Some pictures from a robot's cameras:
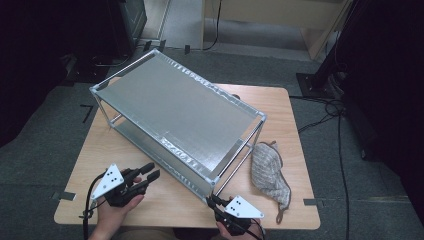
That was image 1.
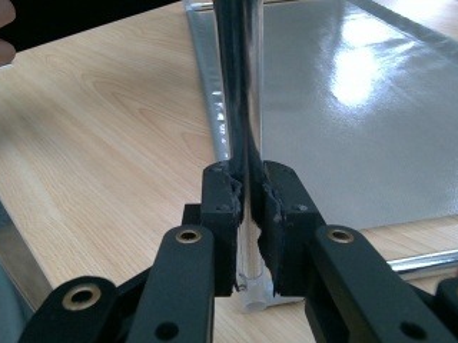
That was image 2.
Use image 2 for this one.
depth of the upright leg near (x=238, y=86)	0.07 m
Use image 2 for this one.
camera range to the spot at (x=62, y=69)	0.36 m
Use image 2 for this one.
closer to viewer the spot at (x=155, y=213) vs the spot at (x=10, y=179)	the spot at (x=155, y=213)
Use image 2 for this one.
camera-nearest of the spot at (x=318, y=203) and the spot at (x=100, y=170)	the spot at (x=318, y=203)
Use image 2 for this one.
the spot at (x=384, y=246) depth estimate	0.16 m
